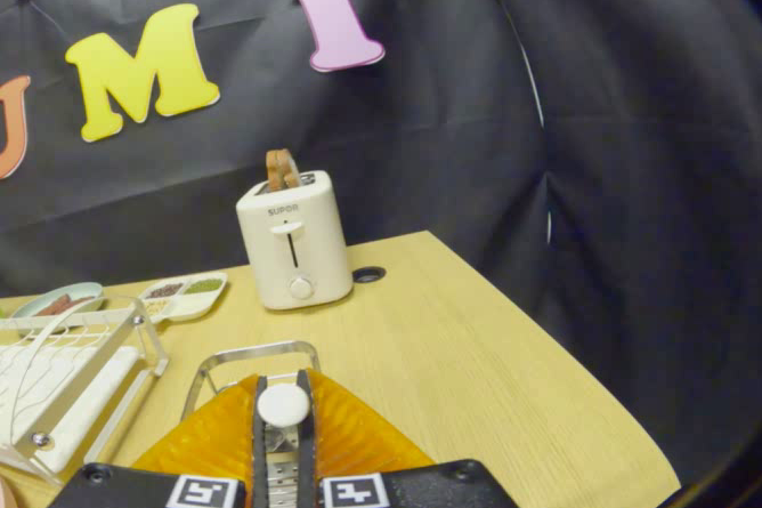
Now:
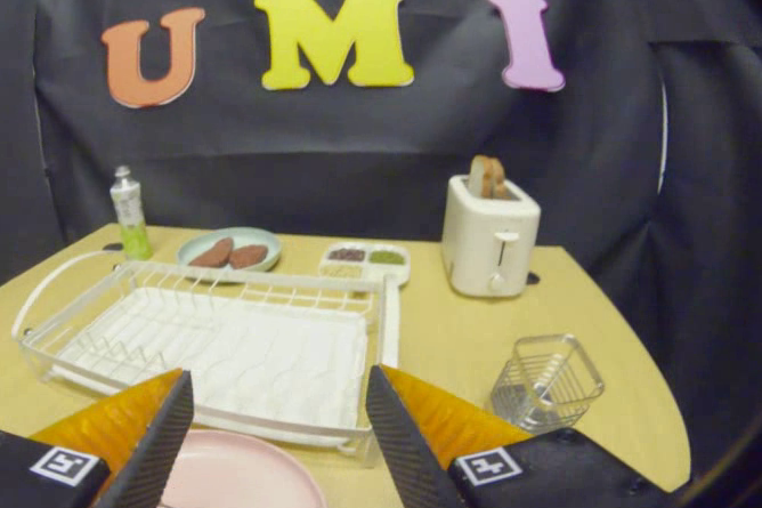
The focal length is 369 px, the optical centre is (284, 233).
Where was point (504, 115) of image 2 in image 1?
[324, 104]
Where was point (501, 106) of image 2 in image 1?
[317, 96]
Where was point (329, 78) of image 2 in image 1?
[139, 116]
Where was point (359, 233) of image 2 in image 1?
[199, 268]
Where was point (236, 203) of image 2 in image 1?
[84, 262]
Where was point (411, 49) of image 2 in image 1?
[212, 64]
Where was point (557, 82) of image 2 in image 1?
[375, 53]
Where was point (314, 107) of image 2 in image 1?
[132, 149]
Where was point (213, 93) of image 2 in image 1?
[45, 156]
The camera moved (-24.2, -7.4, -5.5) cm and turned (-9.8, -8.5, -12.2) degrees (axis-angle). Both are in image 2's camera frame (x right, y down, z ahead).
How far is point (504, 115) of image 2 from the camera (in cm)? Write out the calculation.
In image 1: (324, 104)
Lens distortion: too large to triangulate
Depth by eye ≈ 68.2 cm
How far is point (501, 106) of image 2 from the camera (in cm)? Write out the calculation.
In image 1: (317, 96)
Lens distortion: too large to triangulate
Depth by eye ≈ 67.5 cm
